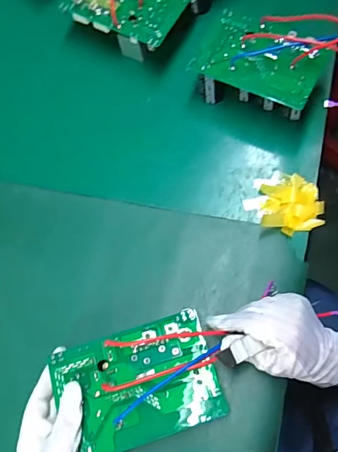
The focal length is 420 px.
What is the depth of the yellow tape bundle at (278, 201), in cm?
51.9
